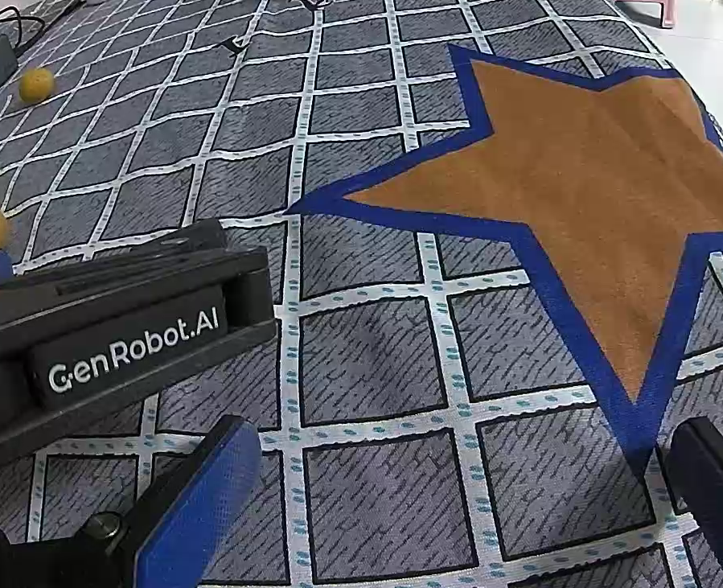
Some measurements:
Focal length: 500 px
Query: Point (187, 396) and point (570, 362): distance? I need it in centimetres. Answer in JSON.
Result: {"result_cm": 10.4}
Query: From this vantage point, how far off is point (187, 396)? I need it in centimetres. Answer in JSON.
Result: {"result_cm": 13.2}
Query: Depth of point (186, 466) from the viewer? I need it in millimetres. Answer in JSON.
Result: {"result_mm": 89}
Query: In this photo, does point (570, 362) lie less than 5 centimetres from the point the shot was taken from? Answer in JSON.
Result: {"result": false}
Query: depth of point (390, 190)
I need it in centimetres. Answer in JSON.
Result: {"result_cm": 16.7}
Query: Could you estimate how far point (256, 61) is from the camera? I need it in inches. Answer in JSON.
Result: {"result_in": 9.5}
